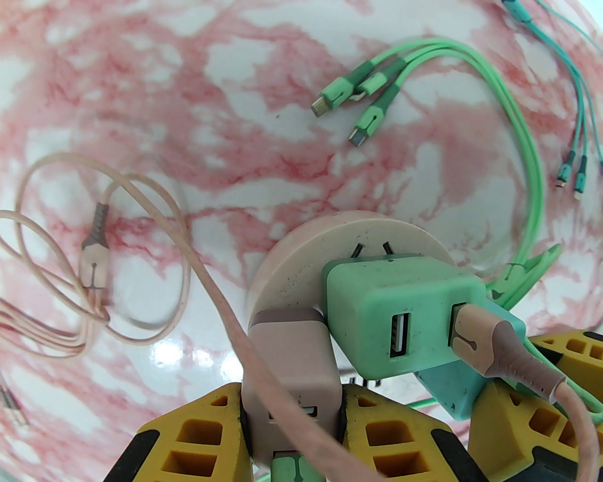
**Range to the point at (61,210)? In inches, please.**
5.1 inches

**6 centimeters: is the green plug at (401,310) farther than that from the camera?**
yes

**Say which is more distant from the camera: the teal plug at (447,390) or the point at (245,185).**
the point at (245,185)

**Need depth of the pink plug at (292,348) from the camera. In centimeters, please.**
8.6 centimeters

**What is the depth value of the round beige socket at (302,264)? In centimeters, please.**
11.6 centimeters

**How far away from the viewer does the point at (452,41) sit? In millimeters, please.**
134 millimeters

